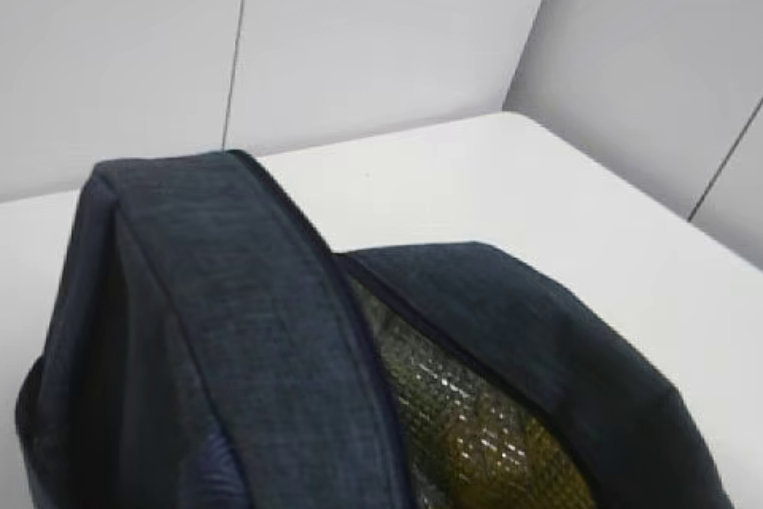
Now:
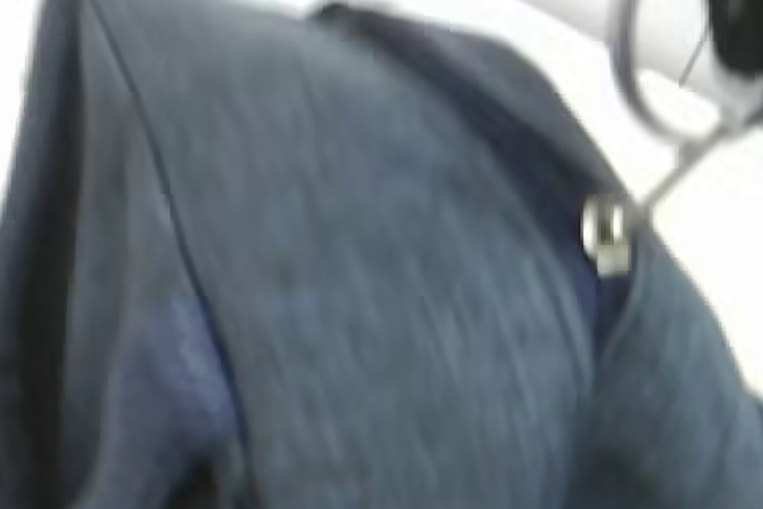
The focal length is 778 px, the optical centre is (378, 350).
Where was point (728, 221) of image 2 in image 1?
[704, 353]
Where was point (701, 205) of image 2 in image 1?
[682, 336]
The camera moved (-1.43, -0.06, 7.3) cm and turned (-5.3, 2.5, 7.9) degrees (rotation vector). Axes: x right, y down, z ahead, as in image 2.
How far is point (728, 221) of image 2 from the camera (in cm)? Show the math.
Same point in image 1: (704, 353)
Lens distortion: small
With the camera's turn undone = (704, 353) rotated by (5.3, -2.5, -7.9) degrees = (659, 239)
Shift in x = 659 - 728 = -69 px
Pixels from centre = 659 - 378 = 281 px
Depth = (focal length * move right - pixels from centre * move ahead) / shift = (778 * (-1.43) - 281 * 7.3) / (-69) = (-1112.54 - 2051.3) / (-69) = -3163.84 / (-69) = 45.9 cm
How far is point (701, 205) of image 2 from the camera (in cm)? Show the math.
Same point in image 1: (682, 336)
Lens distortion: small
With the camera's turn undone = (682, 336) rotated by (5.3, -2.5, -7.9) degrees = (636, 226)
Shift in x = 636 - 701 = -65 px
Pixels from centre = 636 - 378 = 258 px
Depth = (focal length * move right - pixels from centre * move ahead) / shift = (778 * (-1.43) - 258 * 7.3) / (-65) = (-1112.54 - 1883.4) / (-65) = -2995.94 / (-65) = 46.1 cm
